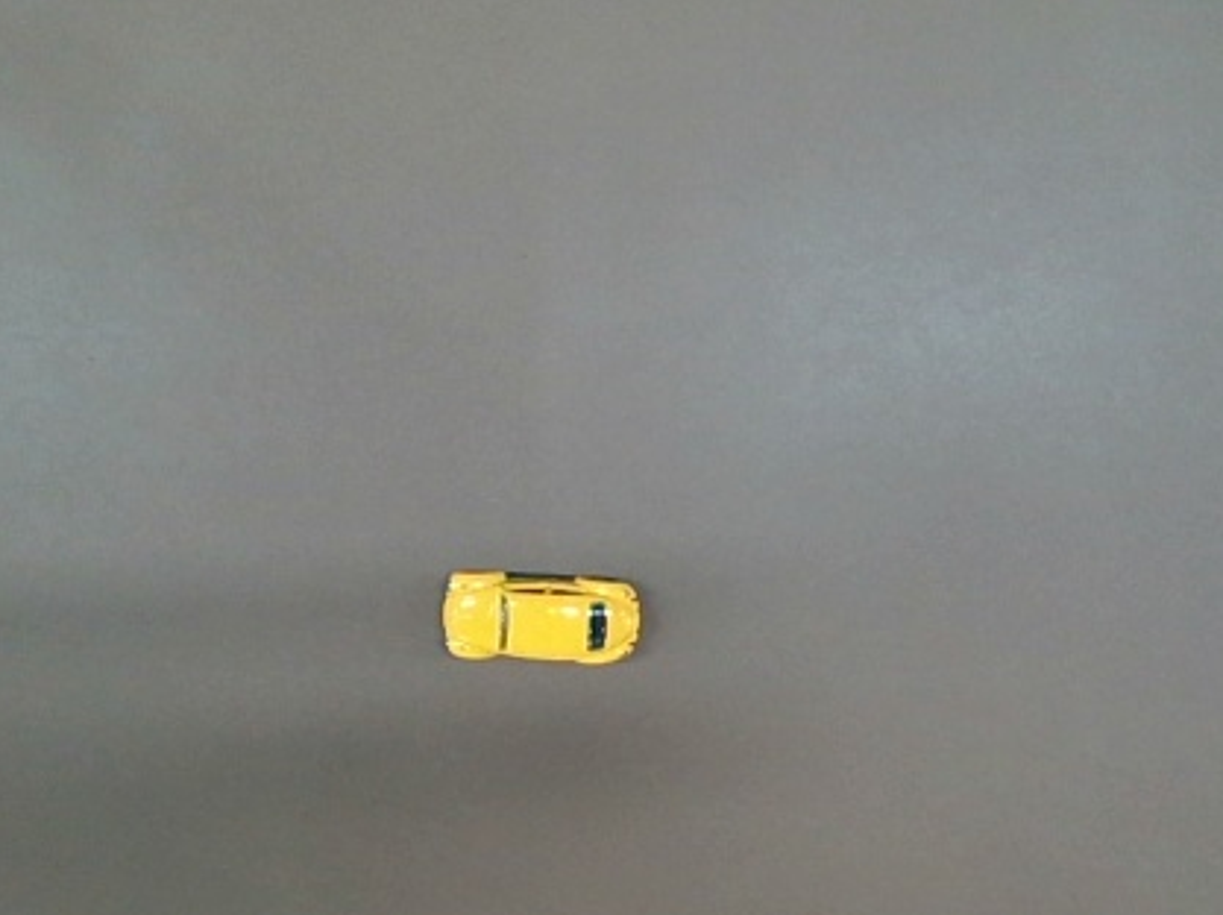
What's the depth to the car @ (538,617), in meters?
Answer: The car @ (538,617) sits about 0.597 m away.
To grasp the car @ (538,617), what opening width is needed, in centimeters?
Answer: I'd put it at 4.5 cm.
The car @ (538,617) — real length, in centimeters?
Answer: 10.5 cm or so.
